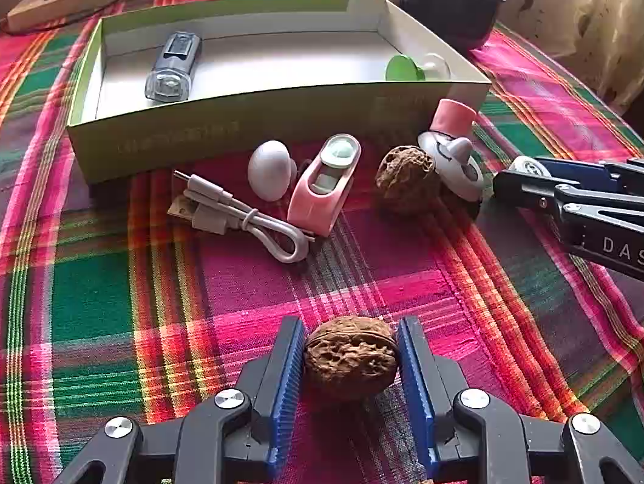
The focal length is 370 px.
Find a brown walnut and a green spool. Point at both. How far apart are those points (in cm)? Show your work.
Brown walnut: pixel (350, 356), depth ≈ 10.3 cm
Green spool: pixel (402, 68), depth ≈ 22.2 cm
Difference across the image ≈ 14.4 cm
Depth difference = 22.2 - 10.3 = 11.9 cm
Straight-line distance = sqrt(difference across the image^2 + depth difference^2) = sqrt(14.4^2 + 11.9^2) = 18.7 cm
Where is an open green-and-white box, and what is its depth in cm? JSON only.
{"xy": [277, 122], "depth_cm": 17.5}
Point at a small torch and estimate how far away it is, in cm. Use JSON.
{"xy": [170, 68], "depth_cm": 18.1}
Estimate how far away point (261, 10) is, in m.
0.25
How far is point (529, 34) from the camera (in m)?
0.69
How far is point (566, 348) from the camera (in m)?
0.14
